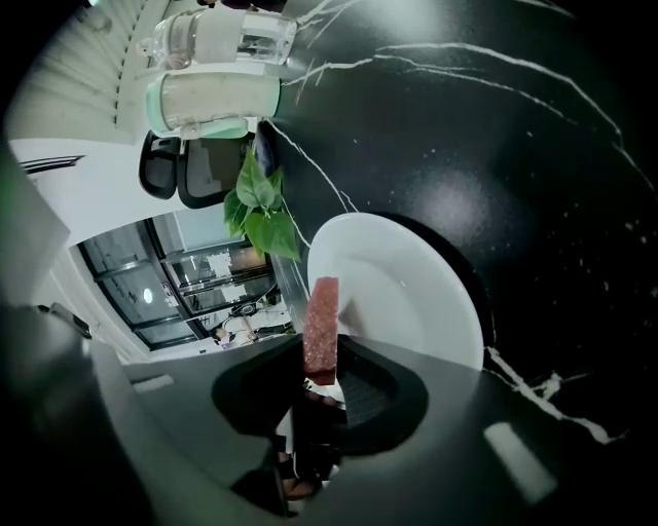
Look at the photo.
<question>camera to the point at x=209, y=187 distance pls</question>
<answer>In this image, the depth of the point at x=209, y=187 is roughly 49.7 centimetres.</answer>
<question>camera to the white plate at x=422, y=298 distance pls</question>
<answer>In this image, the depth of the white plate at x=422, y=298 is roughly 6.2 centimetres.</answer>
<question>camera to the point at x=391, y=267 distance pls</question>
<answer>In this image, the depth of the point at x=391, y=267 is roughly 7.3 centimetres.</answer>
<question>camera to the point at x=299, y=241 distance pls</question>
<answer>In this image, the depth of the point at x=299, y=241 is roughly 19.9 centimetres.</answer>
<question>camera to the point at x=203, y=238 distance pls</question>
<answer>In this image, the depth of the point at x=203, y=238 is roughly 253.0 centimetres.</answer>
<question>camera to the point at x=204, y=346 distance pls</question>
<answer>In this image, the depth of the point at x=204, y=346 is roughly 345.5 centimetres.</answer>
